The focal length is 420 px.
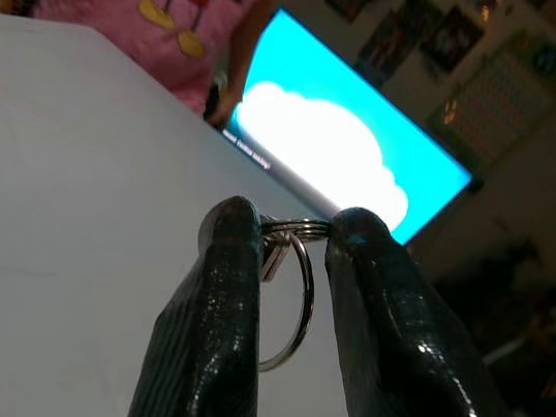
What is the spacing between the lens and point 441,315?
0.07 m

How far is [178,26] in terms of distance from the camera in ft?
3.01

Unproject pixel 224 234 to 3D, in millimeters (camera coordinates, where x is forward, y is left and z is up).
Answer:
(80, 10, -5)

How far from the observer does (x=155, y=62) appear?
93.0cm

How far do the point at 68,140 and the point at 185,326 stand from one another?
13.38 inches

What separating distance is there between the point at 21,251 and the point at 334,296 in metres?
0.20

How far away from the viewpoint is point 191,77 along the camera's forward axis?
3.349ft

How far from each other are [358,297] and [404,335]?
0.01 m

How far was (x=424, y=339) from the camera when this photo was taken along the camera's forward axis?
62mm

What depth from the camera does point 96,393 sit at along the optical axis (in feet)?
0.59

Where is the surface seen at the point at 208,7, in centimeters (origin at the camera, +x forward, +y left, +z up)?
(92.4, 15.7, 45.1)

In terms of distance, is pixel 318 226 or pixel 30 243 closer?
pixel 318 226

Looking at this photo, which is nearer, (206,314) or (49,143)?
(206,314)

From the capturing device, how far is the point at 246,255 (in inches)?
2.92

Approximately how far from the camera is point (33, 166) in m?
0.28

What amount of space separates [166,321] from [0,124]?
31.3 cm

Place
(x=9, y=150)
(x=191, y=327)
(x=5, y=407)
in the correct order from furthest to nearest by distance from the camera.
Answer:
(x=9, y=150) → (x=5, y=407) → (x=191, y=327)
